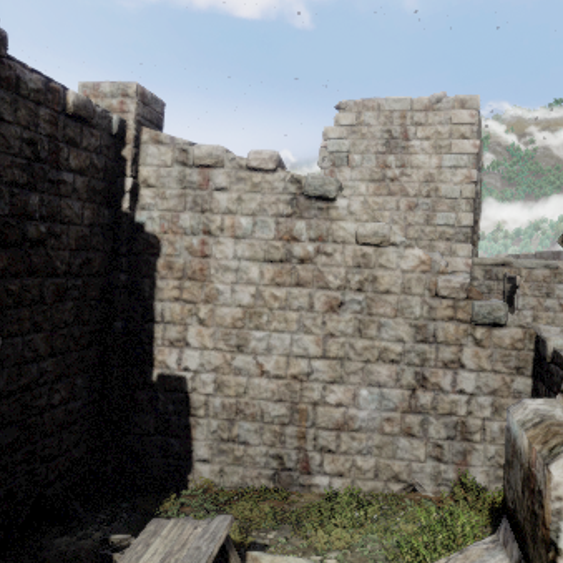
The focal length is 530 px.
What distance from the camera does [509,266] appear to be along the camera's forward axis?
15.1 m

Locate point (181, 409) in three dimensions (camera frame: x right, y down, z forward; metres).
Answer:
(-2.00, 2.70, 11.58)

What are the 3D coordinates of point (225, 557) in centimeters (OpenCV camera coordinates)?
(-69, 364, 716)

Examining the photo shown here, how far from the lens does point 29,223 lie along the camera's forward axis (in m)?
9.42

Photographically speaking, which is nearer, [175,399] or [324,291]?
[324,291]

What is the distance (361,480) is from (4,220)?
787 cm

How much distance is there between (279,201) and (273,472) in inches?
221

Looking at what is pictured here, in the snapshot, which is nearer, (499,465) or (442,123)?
(499,465)

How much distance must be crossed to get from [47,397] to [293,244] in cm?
526

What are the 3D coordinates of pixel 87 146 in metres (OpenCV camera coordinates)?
(-3.57, -2.54, 10.75)

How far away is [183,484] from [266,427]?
7.16 ft

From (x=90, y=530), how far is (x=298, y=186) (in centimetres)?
739

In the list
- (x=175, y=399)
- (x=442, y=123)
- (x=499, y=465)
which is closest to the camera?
(x=499, y=465)

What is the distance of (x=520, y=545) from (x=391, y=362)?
892 cm

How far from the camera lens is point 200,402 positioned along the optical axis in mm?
11477

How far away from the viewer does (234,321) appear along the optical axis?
1132 centimetres

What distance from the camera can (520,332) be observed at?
1000 cm

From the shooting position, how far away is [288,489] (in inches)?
426

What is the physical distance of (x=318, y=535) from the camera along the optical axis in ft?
28.4

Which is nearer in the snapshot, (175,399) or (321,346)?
(321,346)

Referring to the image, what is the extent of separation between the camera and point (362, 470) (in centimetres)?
1063

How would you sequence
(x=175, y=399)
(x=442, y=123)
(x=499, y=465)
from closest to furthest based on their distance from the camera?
(x=499, y=465), (x=175, y=399), (x=442, y=123)

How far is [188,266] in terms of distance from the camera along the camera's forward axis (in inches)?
457
